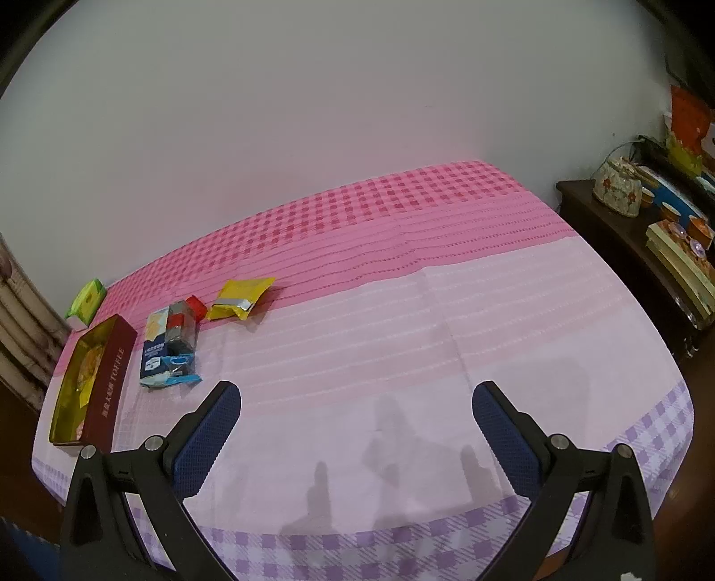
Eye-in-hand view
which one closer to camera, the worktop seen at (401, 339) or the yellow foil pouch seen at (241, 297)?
The worktop.

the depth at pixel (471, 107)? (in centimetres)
Around 40.6 centimetres.

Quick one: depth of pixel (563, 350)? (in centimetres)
Around 19.5 centimetres.

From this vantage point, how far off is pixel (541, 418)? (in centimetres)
Around 16.5 centimetres.

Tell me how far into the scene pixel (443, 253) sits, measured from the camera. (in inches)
Around 12.4 inches.

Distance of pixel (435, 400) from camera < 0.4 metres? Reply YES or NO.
YES.

